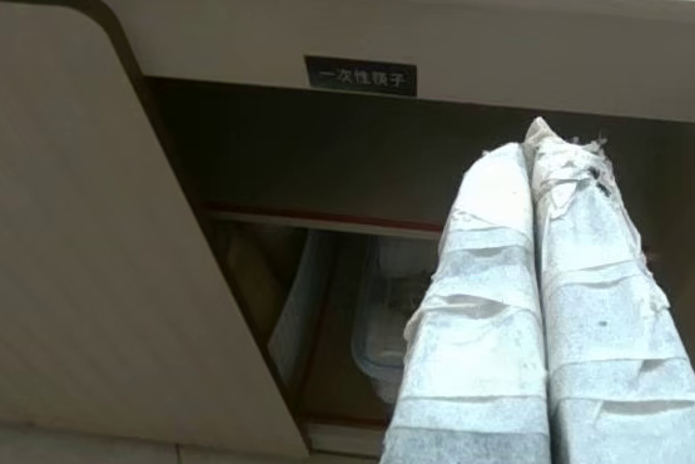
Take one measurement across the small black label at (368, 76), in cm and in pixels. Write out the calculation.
Real span: about 6.9 cm
Opposite edges: (307, 71), (416, 81)
Span in the image = sqrt((416 - 307)^2 + (81 - 71)^2) = 109 px
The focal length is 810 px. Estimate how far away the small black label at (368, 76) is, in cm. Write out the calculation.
Depth = focal length * real span / span in the image = 810 * 6.9 / 109 = 51.3 cm
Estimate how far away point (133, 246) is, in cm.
67.3
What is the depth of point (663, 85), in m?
0.48
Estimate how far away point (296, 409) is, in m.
1.06
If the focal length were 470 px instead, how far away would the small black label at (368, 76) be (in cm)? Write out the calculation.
Depth = focal length * real span / span in the image = 470 * 6.9 / 109 = 29.8 cm
